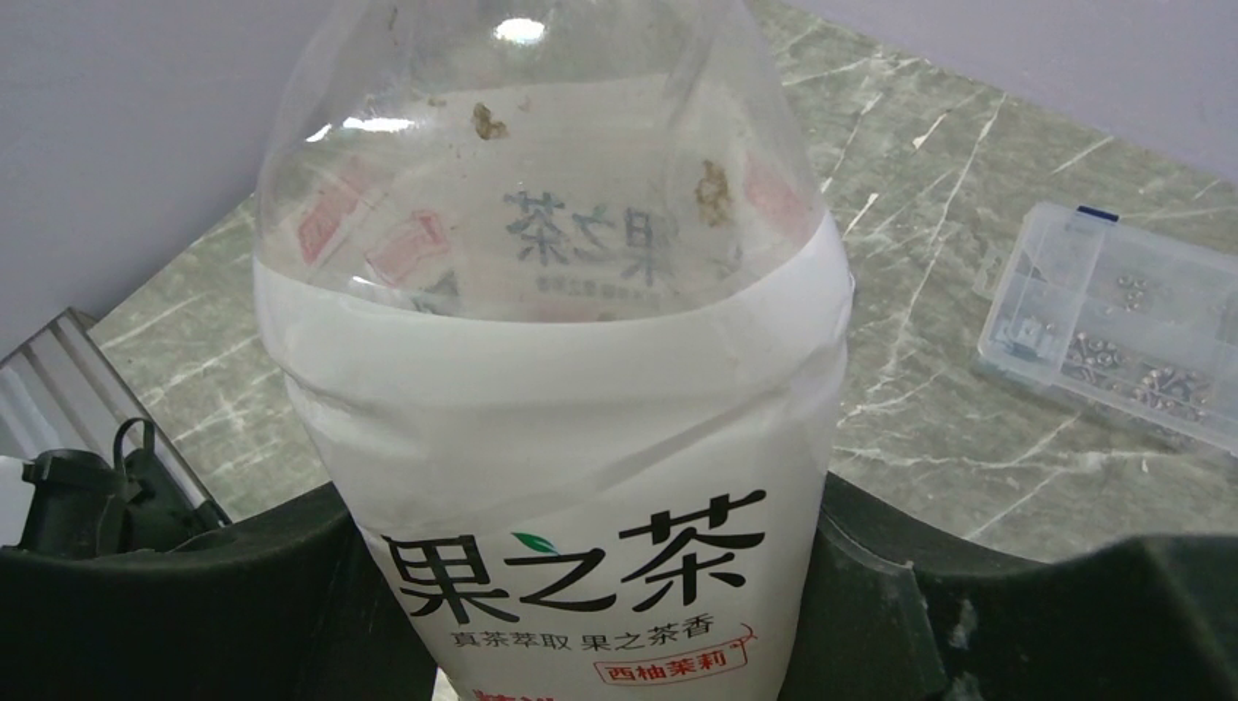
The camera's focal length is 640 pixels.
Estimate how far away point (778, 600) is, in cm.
8.7
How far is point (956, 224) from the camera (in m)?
0.515
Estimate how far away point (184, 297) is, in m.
0.601
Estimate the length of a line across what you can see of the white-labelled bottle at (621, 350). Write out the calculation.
Actual size ≈ 6.7 cm
Opposite edges: (269, 350), (846, 350)
Apparent size = 846 - 269 = 577 px
